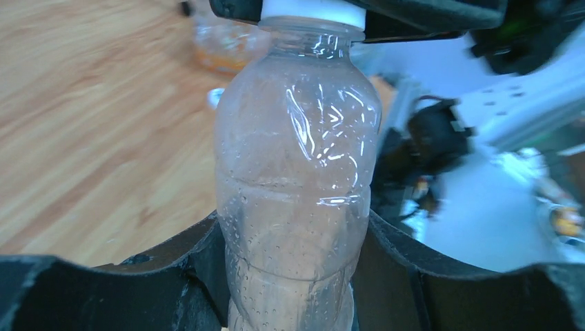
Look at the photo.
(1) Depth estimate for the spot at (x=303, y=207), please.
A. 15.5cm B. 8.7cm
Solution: B. 8.7cm
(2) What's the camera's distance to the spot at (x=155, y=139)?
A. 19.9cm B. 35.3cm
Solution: B. 35.3cm
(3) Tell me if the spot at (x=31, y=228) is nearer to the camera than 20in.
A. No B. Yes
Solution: B. Yes
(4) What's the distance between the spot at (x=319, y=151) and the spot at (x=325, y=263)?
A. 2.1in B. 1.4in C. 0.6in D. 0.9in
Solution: B. 1.4in
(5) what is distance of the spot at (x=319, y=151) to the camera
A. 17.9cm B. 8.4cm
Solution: B. 8.4cm
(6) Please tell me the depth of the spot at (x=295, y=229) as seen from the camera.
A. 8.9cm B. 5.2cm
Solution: A. 8.9cm
